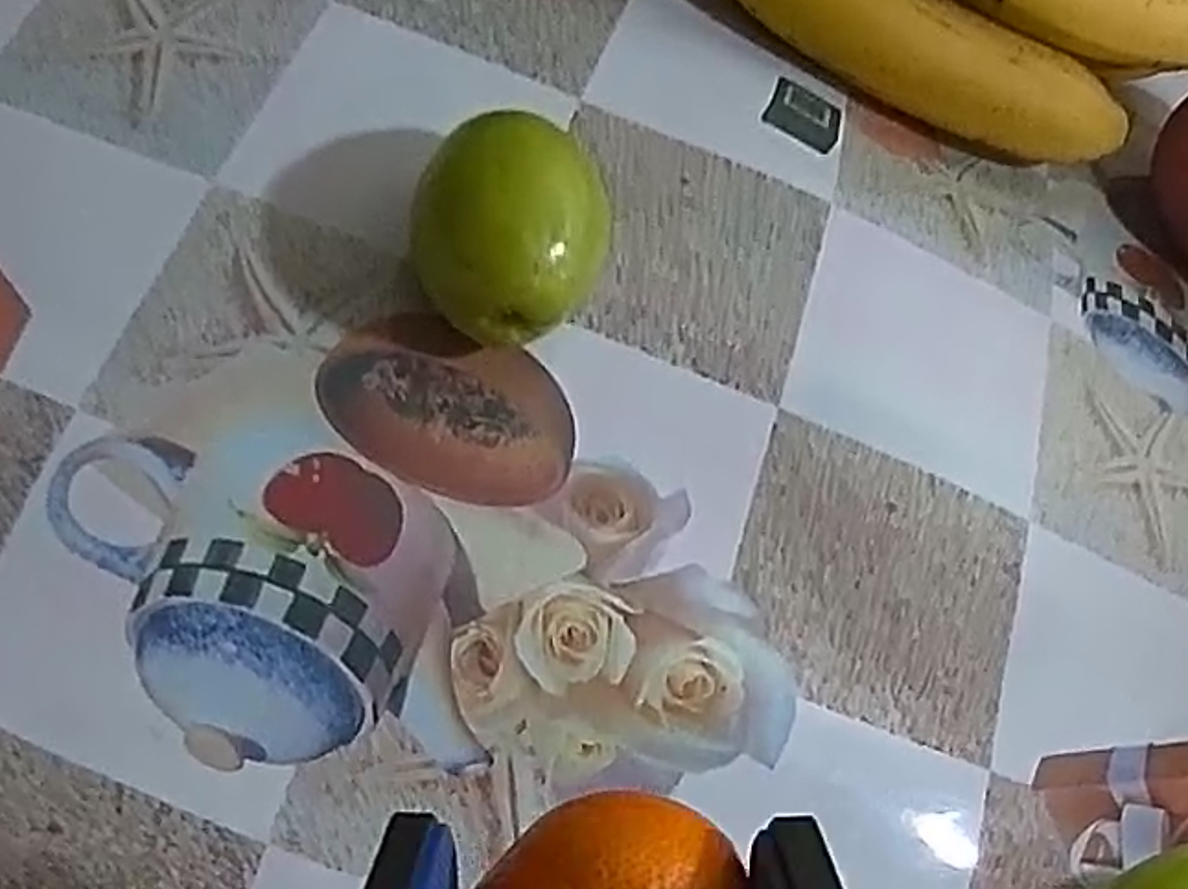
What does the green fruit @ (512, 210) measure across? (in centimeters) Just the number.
3.9
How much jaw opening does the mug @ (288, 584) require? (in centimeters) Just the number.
6.1
